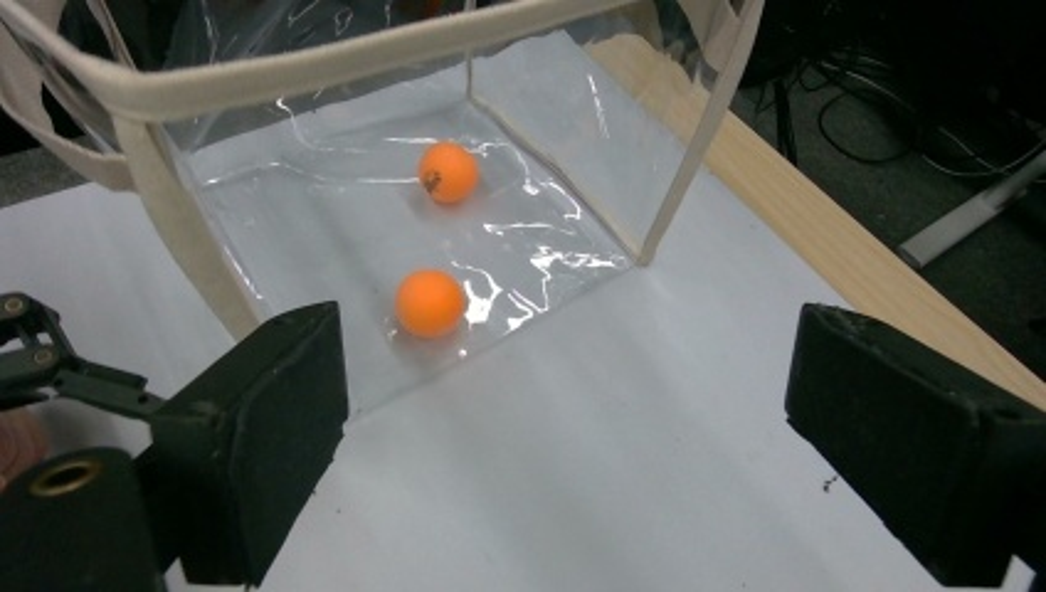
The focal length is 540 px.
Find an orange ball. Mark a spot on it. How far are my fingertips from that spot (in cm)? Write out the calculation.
Where the fingertips would meet: pixel (564, 326), depth ≈ 11.2 cm
Orange ball: pixel (447, 168), depth ≈ 36.4 cm
Forward = object depth - fingertip depth = 36.4 - 11.2 = 25.2 cm
Right of the fingertips ≈ -5.9 cm
Down from the fingertips ≈ -9.2 cm
Straight-line distance = √(forward² + right² + down²) = √(25.2² + (-5.9)² + (-9.2)²) = 27.5 cm
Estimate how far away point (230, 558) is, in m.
0.062
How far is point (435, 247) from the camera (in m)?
0.360
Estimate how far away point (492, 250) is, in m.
0.365
